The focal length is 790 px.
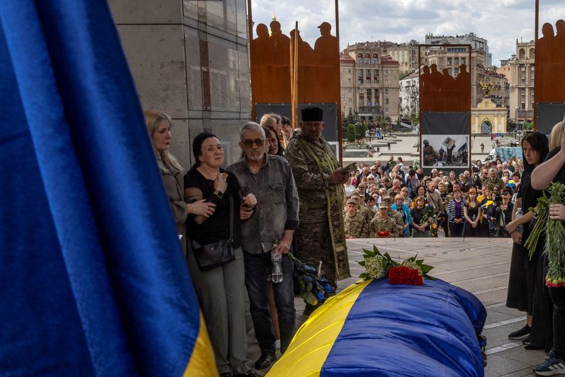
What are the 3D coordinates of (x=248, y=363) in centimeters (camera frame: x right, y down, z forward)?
(-27, 137, 620)

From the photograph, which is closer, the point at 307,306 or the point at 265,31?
the point at 307,306

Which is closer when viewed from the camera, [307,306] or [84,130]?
[84,130]

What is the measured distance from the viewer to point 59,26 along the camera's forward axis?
1084mm

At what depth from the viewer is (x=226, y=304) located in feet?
18.7

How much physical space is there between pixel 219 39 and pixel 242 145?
3.50ft

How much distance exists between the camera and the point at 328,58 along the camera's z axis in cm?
1426

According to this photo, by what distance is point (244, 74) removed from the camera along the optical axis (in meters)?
7.19

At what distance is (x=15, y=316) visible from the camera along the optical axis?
1041mm

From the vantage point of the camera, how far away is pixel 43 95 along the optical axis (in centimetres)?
105

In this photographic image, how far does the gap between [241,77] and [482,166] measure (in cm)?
1996

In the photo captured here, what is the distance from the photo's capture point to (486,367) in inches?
233

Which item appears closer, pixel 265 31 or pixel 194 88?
pixel 194 88

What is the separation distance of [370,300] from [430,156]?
1486cm

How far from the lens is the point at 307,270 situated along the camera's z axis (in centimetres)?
675

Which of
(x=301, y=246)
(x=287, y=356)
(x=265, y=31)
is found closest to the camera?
(x=287, y=356)

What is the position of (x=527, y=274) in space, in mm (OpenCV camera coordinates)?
(1997, 698, 6273)

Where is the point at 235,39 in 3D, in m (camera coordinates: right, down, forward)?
(-0.39, -1.27, 6.99)

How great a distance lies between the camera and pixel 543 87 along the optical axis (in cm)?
1401

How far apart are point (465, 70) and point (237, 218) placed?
13.6m

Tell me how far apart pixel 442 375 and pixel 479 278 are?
618 centimetres

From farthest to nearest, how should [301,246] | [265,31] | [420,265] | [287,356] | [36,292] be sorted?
1. [265,31]
2. [301,246]
3. [420,265]
4. [287,356]
5. [36,292]

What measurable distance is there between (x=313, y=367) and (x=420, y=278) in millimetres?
2262
